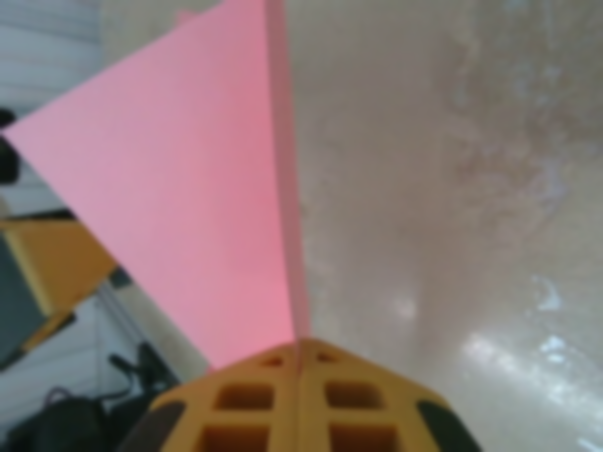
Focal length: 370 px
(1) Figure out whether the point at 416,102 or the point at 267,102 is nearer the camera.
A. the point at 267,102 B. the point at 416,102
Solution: A
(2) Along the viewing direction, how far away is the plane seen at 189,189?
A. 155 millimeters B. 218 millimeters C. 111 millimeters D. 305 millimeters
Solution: C
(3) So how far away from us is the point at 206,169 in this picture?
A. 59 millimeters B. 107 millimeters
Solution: B
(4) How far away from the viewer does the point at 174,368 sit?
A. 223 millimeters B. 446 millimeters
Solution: B
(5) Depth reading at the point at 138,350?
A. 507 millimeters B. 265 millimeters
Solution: A
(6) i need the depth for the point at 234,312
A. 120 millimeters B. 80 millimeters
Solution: A
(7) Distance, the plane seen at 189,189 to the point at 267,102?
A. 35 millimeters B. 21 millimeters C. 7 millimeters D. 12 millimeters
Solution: A
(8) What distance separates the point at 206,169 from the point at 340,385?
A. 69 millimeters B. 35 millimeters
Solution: A
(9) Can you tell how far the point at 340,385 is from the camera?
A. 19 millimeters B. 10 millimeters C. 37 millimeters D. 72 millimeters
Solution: D
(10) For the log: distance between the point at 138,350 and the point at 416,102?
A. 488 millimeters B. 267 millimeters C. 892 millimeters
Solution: A
